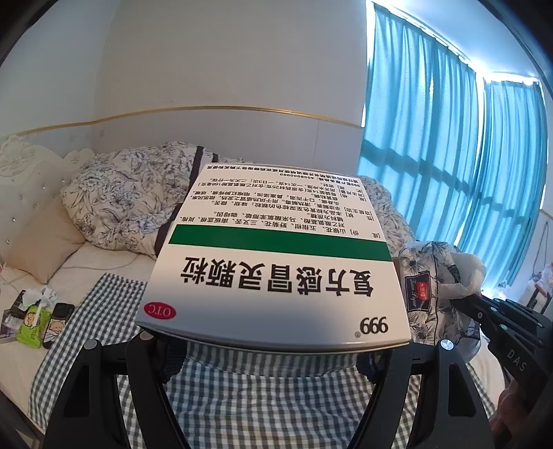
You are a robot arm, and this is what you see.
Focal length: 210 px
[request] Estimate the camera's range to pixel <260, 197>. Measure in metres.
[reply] The camera is separated from pixel <260, 197> by 0.074 m.
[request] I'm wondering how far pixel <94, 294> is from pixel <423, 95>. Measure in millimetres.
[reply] Between pixel <423, 95> and pixel <94, 294>, the distance is 2350 mm.
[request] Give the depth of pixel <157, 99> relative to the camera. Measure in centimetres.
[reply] Measured from the camera, pixel <157, 99> is 108.5 cm away.
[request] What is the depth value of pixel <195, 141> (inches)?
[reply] The range from the camera to pixel <195, 141> is 48.3 in.
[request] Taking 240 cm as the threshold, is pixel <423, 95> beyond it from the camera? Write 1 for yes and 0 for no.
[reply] 0
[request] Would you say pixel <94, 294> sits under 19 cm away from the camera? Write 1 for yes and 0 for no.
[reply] 0
